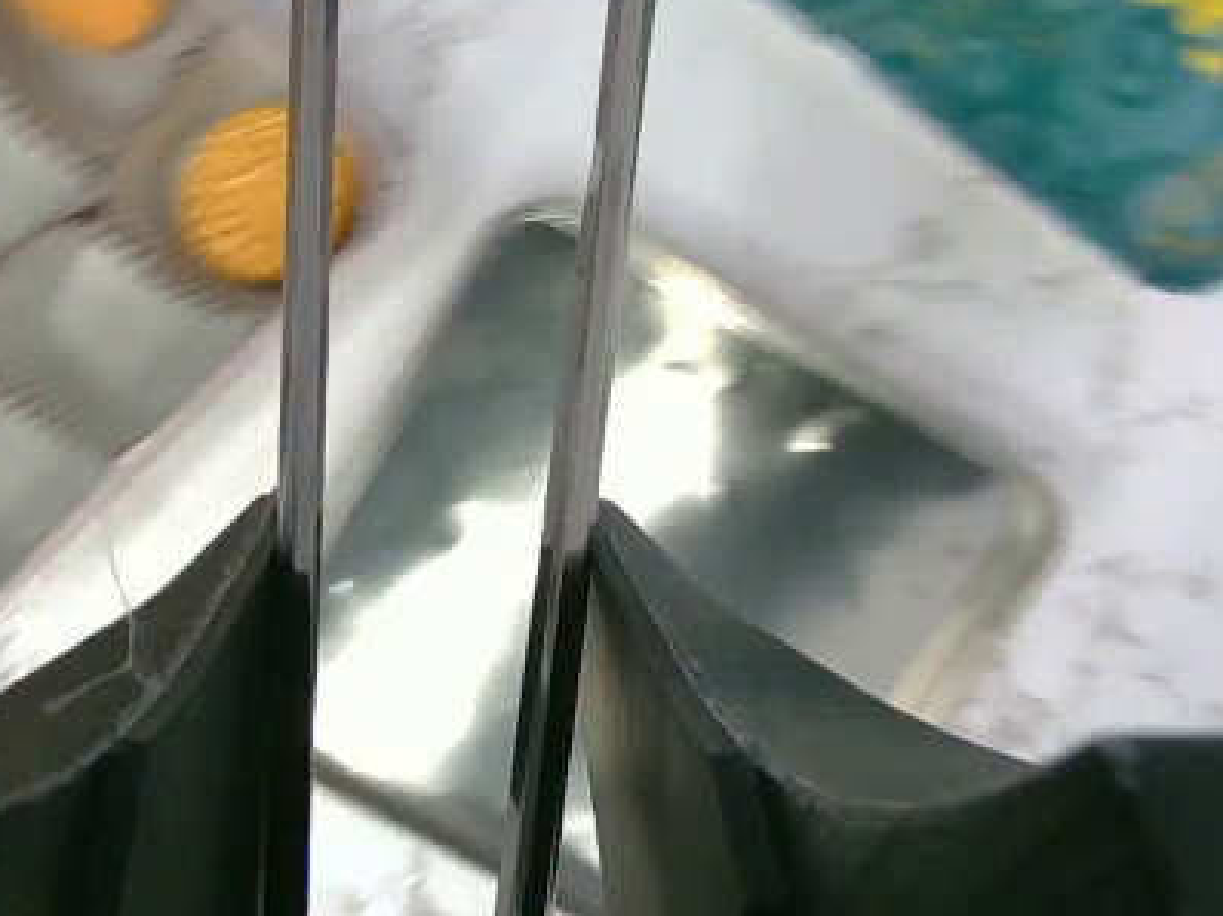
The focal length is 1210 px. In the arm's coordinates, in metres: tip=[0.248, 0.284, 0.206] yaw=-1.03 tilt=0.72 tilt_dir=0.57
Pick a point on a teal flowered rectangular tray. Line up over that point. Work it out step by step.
Teal flowered rectangular tray: at (1160, 32)
Where the gripper would land: (454, 330)
Error right in the picture ≈ 0.191 m
Error up in the picture ≈ 0.080 m
Picture right, in the arm's axes = (cos(yaw), sin(yaw)) = (cos(-1.03), sin(-1.03)) = (0.515, -0.857)
Picture up, in the arm's axes = (-sin(yaw), cos(yaw)) = (0.857, 0.515)
Move = error right × picture right + error up × picture up = 0.191 × (0.515, -0.857) + 0.080 × (0.857, 0.515) = (0.167, -0.122) m
Target = tip + move = (0.248, 0.284) + (0.167, -0.122) = (0.415, 0.162) m
Length of the move = √(0.167² + (-0.122)²) = 0.207 m
Lined up already (within 0.02 m)? 0.207 ≥ 0.02, so no
